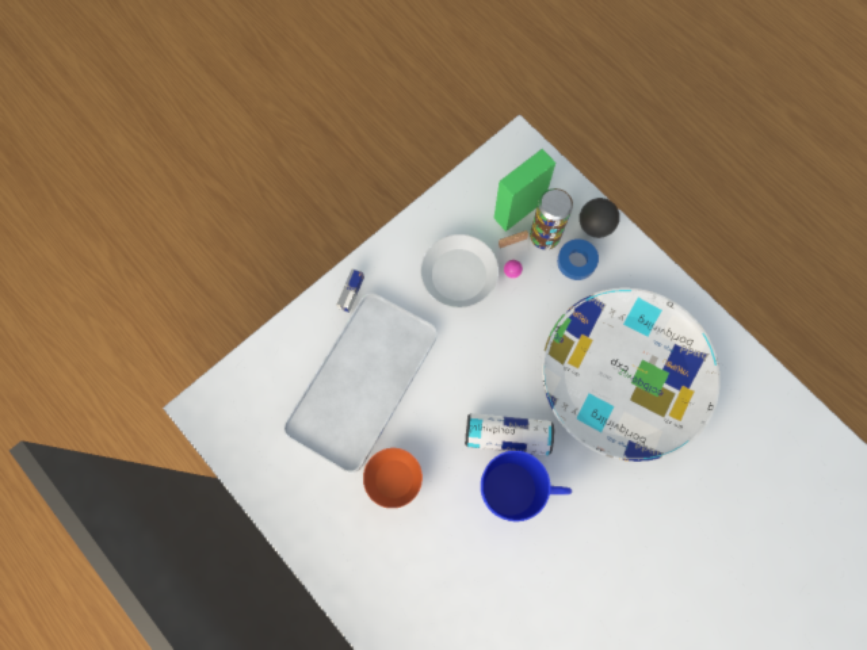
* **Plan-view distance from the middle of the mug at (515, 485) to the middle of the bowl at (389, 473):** 180 mm
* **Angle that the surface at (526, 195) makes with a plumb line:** 0 deg
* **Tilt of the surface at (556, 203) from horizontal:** 0 deg
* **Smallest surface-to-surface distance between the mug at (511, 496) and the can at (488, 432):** 9 mm
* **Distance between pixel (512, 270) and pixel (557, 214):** 132 mm
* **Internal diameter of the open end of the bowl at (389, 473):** 88 mm
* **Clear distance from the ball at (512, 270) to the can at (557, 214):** 44 mm
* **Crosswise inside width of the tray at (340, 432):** 136 mm
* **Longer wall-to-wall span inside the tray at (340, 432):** 267 mm
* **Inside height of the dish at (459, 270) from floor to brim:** 20 mm
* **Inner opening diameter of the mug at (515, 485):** 94 mm
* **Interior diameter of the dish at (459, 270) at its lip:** 126 mm
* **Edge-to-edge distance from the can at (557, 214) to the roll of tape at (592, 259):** 10 mm
